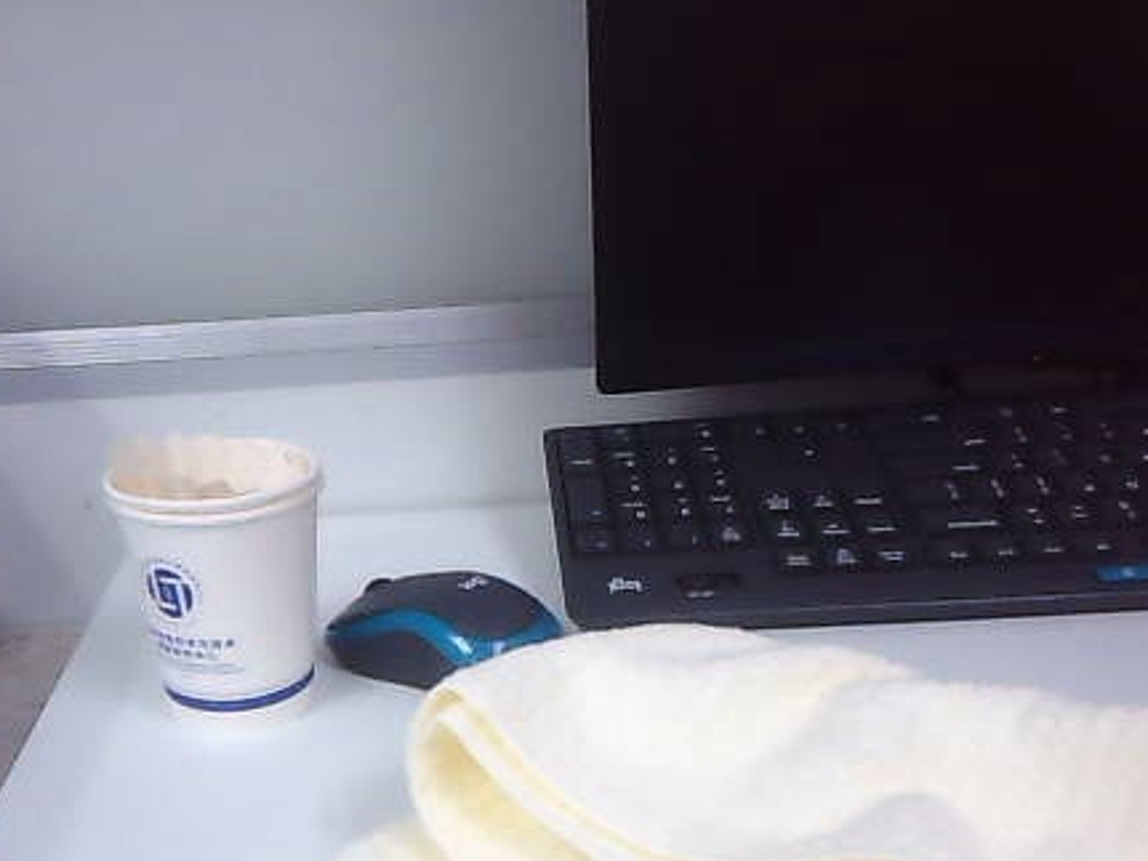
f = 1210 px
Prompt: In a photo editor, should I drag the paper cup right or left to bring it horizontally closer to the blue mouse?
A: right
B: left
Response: A: right

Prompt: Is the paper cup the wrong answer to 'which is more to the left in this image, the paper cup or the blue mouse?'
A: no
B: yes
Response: A: no

